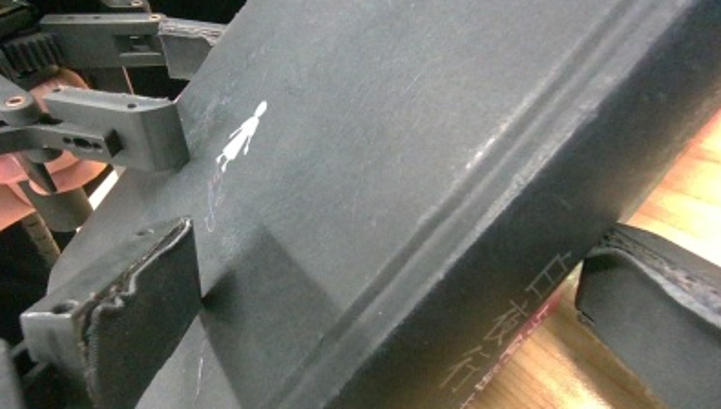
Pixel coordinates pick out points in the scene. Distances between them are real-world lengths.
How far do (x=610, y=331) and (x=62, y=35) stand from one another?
8.70 inches

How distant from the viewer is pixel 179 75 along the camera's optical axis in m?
0.183

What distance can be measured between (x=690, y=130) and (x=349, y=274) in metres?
0.066

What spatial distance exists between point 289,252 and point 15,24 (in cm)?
17.6

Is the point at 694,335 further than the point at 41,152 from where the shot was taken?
No

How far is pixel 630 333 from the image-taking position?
0.071 m

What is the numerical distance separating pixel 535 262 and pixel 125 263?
2.75 inches

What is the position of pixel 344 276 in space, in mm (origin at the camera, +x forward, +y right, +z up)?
(72, -3, -13)

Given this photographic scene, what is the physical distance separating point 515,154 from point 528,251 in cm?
1.6

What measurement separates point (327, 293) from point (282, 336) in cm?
1.3

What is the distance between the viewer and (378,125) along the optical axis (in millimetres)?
83

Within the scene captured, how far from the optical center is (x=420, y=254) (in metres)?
0.066

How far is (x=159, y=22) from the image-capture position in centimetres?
17.0

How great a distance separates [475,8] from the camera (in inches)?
3.15

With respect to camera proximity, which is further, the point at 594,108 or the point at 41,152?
the point at 41,152

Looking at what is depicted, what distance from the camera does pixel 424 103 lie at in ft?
0.256

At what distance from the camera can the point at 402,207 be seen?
72mm

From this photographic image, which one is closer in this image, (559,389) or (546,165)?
(546,165)

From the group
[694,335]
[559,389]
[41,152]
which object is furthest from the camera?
[41,152]

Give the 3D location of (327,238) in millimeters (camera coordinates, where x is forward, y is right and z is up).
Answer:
(79, -7, -7)

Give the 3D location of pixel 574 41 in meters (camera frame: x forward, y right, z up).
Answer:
(0.064, 0.035, 0.026)

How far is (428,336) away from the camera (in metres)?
0.066

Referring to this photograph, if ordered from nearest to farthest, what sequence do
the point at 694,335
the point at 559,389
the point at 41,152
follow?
the point at 694,335, the point at 559,389, the point at 41,152
